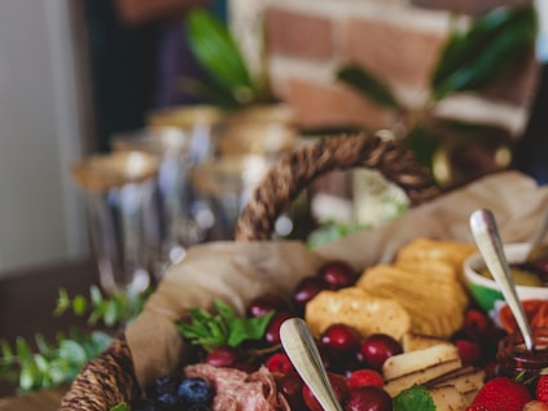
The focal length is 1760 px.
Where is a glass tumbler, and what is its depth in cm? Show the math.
Position in the image: (122, 218)
Endpoints: (112, 153), (135, 293)
Span in the image = √((135 − 112)² + (293 − 153)²) = 142 px
Real span ≈ 11.7 cm
Distance from the camera = focal length × real span / span in the image = 1760 × 11.7 / 142 = 145.0 cm
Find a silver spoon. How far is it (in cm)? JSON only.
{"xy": [320, 384], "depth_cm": 93.4}
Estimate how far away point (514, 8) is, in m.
1.471
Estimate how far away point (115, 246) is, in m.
1.461
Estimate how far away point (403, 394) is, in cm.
99.5
